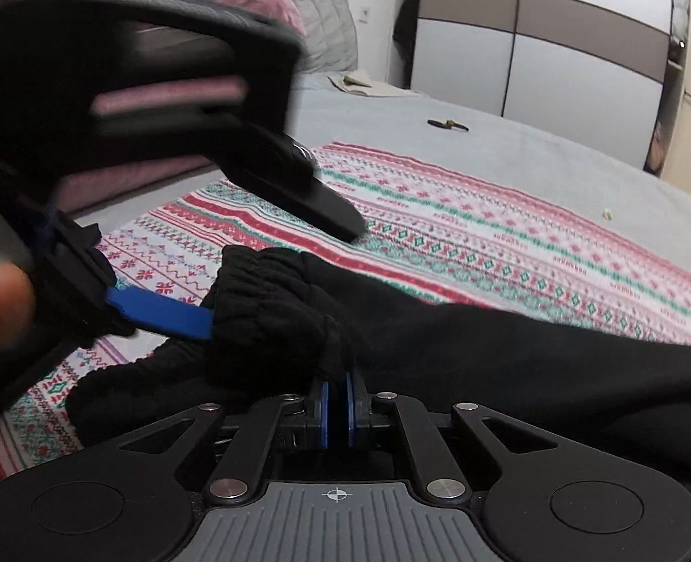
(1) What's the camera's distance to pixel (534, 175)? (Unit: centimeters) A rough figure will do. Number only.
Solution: 60
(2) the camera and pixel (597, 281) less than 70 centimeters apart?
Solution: yes
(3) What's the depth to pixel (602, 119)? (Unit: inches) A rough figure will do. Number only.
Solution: 56
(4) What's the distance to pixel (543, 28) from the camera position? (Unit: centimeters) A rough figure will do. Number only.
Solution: 136
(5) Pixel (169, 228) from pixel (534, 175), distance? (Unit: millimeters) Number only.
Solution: 594
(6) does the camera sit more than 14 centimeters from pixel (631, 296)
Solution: yes
